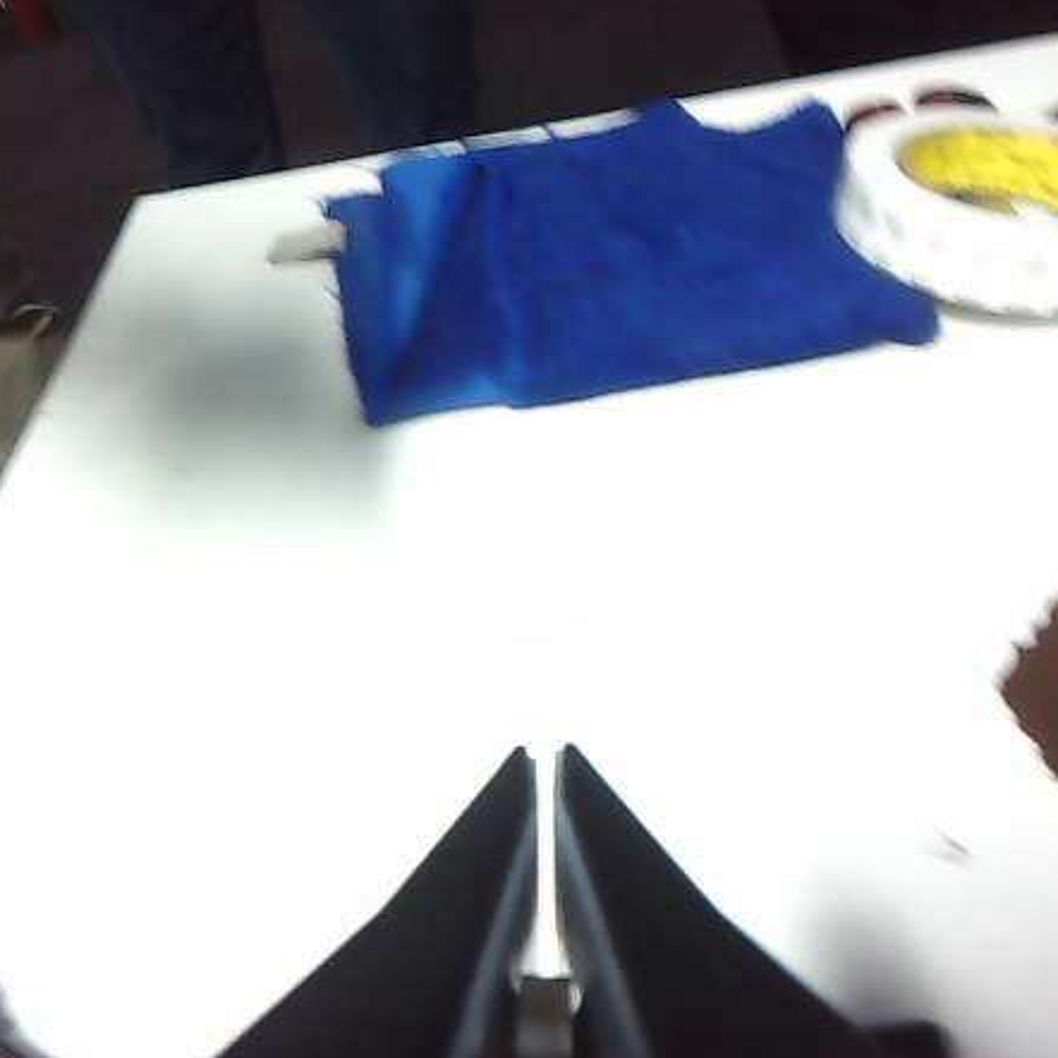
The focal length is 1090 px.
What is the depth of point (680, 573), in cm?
31.8
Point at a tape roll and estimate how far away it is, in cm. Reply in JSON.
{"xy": [951, 173], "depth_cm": 41.5}
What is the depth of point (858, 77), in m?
0.542
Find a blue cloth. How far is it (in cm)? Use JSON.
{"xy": [659, 250], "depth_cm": 41.8}
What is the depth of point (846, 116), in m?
0.500
